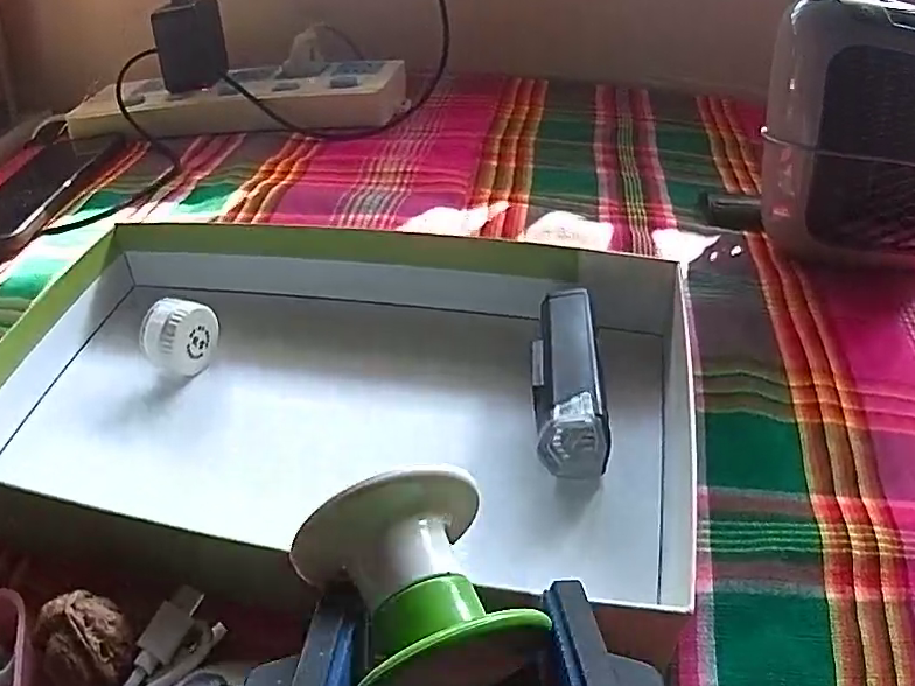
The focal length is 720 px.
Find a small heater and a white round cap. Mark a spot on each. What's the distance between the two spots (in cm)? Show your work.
Small heater: pixel (870, 132), depth ≈ 25.6 cm
White round cap: pixel (177, 334), depth ≈ 24.8 cm
Gap across the image ≈ 29.8 cm
Depth gap = 25.6 − 24.8 = 0.8 cm
Distance = √(gap across the image² + depth gap²) = √(29.8² + 0.8²) = 29.8 cm
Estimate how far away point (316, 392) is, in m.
0.255
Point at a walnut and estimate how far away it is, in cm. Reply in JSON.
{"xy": [85, 641], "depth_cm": 15.5}
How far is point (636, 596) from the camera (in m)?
0.191
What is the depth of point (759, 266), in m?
0.312
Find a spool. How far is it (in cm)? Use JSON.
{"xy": [407, 552], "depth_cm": 11.1}
